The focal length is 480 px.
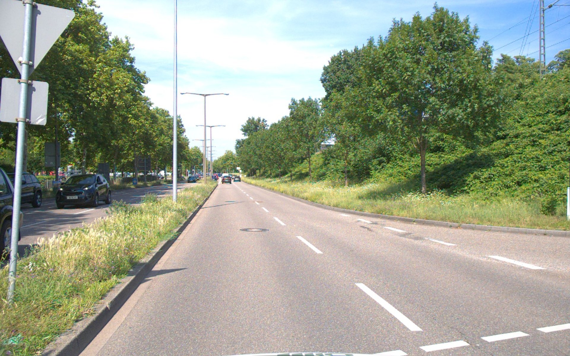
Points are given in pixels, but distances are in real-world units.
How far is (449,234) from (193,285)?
27.0 ft

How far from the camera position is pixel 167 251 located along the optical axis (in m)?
9.34

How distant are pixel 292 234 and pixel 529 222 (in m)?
7.19

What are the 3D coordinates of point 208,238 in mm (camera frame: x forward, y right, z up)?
(11284, -1902, -1430)

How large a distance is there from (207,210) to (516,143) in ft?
50.0

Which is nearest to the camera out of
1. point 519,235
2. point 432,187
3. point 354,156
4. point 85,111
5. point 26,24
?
point 26,24

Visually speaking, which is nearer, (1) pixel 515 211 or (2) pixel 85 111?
(1) pixel 515 211

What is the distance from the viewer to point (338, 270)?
7627 millimetres

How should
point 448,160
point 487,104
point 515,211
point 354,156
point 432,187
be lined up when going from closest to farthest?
point 515,211 < point 487,104 < point 432,187 < point 448,160 < point 354,156

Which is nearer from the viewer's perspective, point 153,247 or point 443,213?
point 153,247

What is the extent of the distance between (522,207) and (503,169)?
6956 mm

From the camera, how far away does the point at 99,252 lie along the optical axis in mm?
6997

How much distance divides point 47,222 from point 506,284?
13827mm

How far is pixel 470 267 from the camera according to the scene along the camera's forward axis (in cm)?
788

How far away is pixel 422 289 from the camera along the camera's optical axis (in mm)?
6227

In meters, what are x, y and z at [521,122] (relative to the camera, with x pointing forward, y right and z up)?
(25.95, 12.52, 2.69)

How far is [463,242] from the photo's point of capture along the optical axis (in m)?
11.1

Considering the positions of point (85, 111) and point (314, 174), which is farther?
point (314, 174)

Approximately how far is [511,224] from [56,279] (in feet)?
41.2

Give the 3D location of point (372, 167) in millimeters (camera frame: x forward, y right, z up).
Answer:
(39785, 6905, 633)

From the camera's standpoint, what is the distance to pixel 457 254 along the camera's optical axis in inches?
367

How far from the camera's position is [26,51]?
4709 mm

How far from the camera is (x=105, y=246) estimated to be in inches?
287
